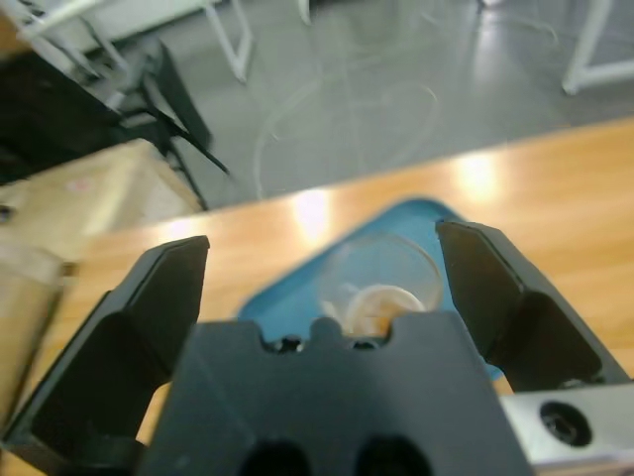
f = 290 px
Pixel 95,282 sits 36.5 centimetres from the camera.
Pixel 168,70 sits 113.5 centimetres from the camera.
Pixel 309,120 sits 182.2 centimetres from the camera.
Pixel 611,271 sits 22.5 centimetres from the camera.
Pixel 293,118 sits 187.3 centimetres from the camera.
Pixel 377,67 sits 194.0 centimetres from the camera.
